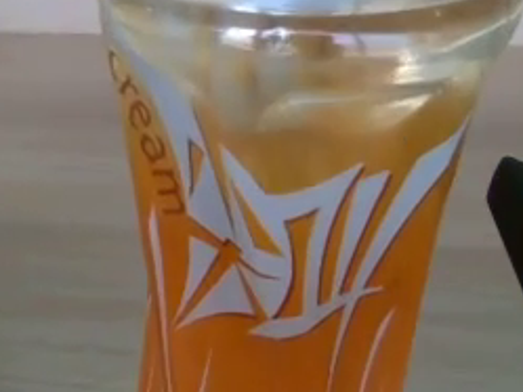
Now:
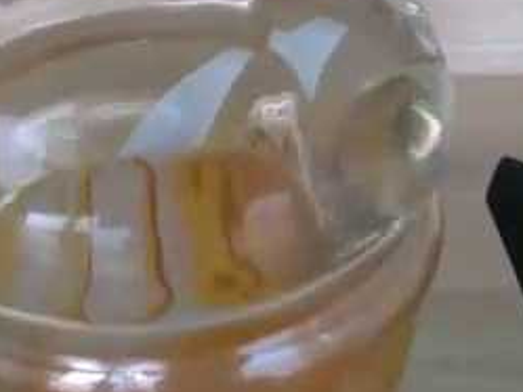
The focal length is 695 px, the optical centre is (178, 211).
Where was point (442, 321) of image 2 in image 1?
[431, 276]
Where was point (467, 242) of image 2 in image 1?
[455, 202]
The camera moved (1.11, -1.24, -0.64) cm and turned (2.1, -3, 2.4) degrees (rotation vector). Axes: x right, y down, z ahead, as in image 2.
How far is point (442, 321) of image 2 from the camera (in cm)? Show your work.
Match in image 1: (431, 276)
Lens distortion: small
Corrected for the turn = (431, 276) rotated by (-2.1, 3, -2.4) degrees = (477, 292)
Shift in x = 477 - 442 = 35 px
Pixels from centre = 477 - 178 = 299 px
Depth = (focal length · move right - pixels from centre · move ahead) / shift = (695 · 1.11 - 299 · (-0.64)) / 35 = (771.45 - (-191.36)) / 35 = 962.81 / 35 = 27.5 cm
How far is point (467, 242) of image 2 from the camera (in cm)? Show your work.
Match in image 1: (455, 202)
Lens distortion: small
Corrected for the turn = (455, 202) rotated by (-2.1, 3, -2.4) degrees = (498, 215)
Shift in x = 498 - 467 = 31 px
Pixels from centre = 498 - 178 = 320 px
Depth = (focal length · move right - pixels from centre · move ahead) / shift = (695 · 1.11 - 320 · (-0.64)) / 31 = (771.45 - (-204.8)) / 31 = 976.25 / 31 = 31.5 cm
